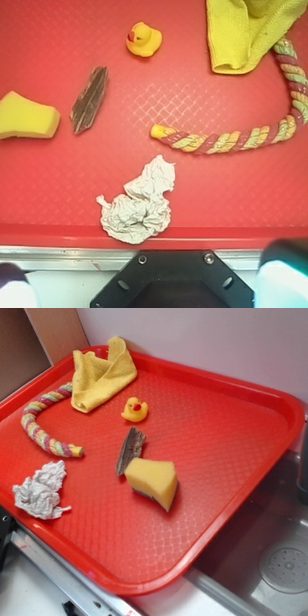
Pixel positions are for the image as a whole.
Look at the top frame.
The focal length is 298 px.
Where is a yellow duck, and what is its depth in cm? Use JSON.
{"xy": [144, 39], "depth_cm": 27.1}
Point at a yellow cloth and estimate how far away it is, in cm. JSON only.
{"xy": [250, 6], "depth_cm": 28.4}
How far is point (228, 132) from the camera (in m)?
0.284
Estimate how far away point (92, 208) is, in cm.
27.4
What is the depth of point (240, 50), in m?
0.285
